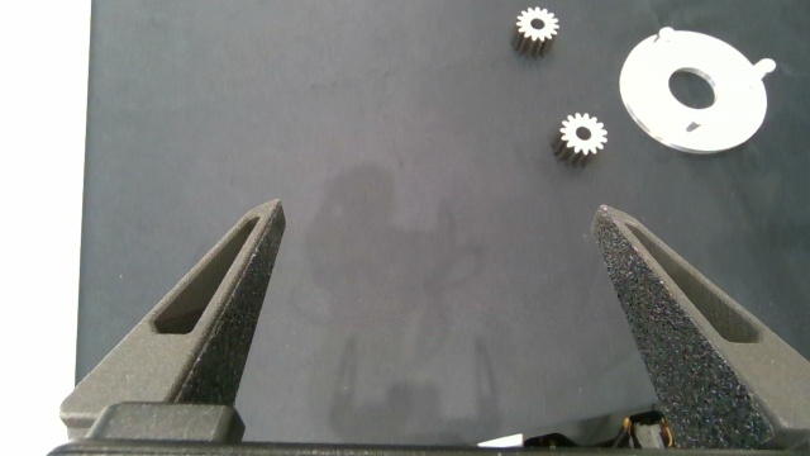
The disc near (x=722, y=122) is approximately 14.2 cm in width.
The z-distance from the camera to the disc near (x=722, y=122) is 39.5 cm.
